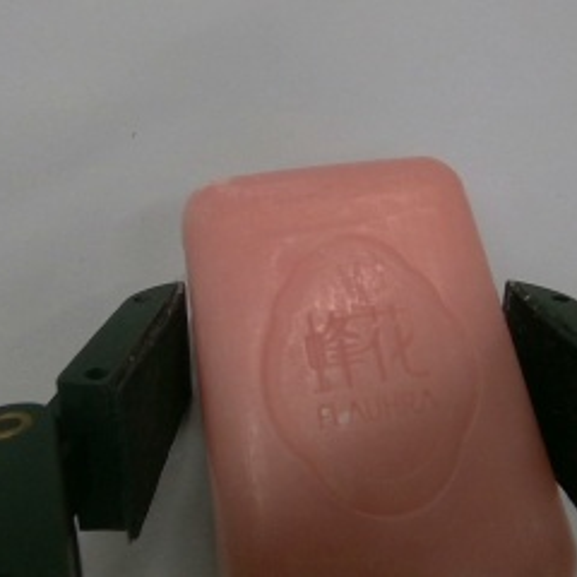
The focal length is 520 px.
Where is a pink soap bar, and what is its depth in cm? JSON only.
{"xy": [383, 477], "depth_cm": 6.9}
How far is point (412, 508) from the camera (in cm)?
6.8
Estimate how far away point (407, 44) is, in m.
0.14
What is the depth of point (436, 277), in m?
0.08
